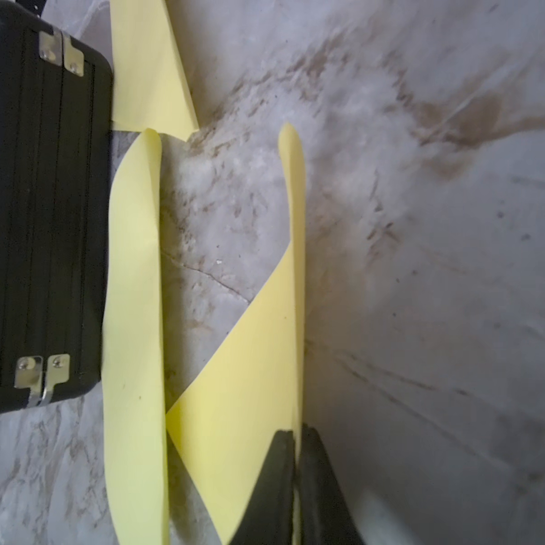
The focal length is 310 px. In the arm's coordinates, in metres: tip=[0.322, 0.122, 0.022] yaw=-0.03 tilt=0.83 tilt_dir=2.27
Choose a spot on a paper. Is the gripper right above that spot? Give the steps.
Paper: at (244, 377)
Where the gripper would land: (316, 434)
Error right in the image ~ -0.031 m
Error up in the image ~ 0.014 m
Image right, in the arm's axes = (cos(yaw), sin(yaw)) = (cos(-0.03), sin(-0.03)) = (1.000, -0.030)
Image up, in the arm's axes = (-sin(yaw), cos(yaw)) = (0.030, 1.000)
Move = error right * image right + error up * image up = -0.031 * (1.000, -0.030) + 0.014 * (0.030, 1.000) = (-0.031, 0.015) m
New position = tip + move = (0.322, 0.122) + (-0.031, 0.015) = (0.291, 0.137) m
Distance to move = sqrt((-0.031)**2 + 0.015**2) = 0.034 m
Lined up (within 0.02 m)? 0.034 >= 0.02, so no
